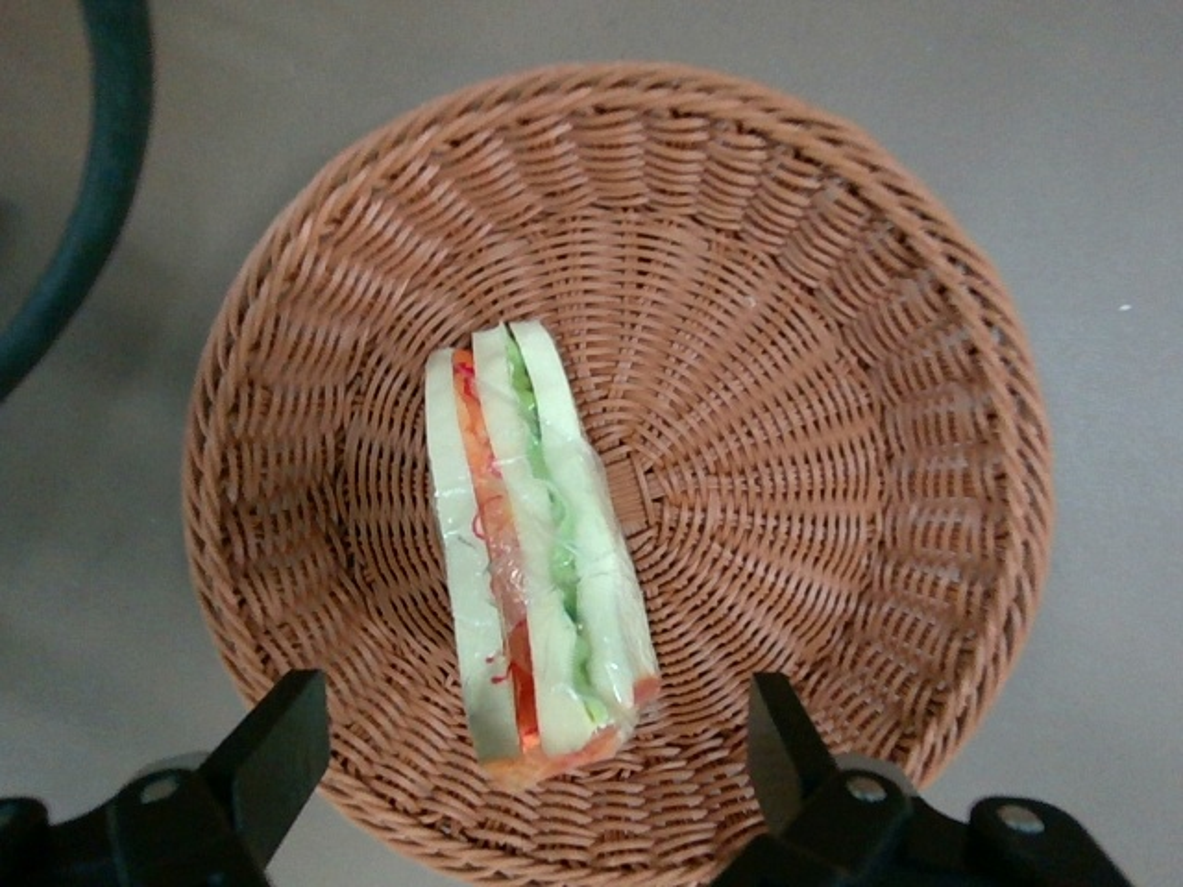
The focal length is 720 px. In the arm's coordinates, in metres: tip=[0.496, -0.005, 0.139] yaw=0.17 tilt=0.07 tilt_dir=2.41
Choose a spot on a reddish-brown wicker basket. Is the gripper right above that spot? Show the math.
Reddish-brown wicker basket: at (795, 350)
Spot straight below the gripper: (555, 637)
Offset right in the image ~ 0.083 m
Offset up in the image ~ 0.077 m
Image right, in the arm's axes = (cos(yaw), sin(yaw)) = (cos(0.17), sin(0.17)) = (0.986, 0.169)
Image up, in the arm's axes = (-sin(yaw), cos(yaw)) = (-0.169, 0.986)
Move = offset right * image right + offset up * image up = 0.083 * (0.986, 0.169) + 0.077 * (-0.169, 0.986) = (0.069, 0.090) m
Target = tip + move = (0.496, -0.005) + (0.069, 0.090) = (0.565, 0.085) m
Length of the move = sqrt(0.069**2 + 0.090**2) = 0.113 m
Lined up (within 0.02 m)? 0.113 >= 0.02, so no
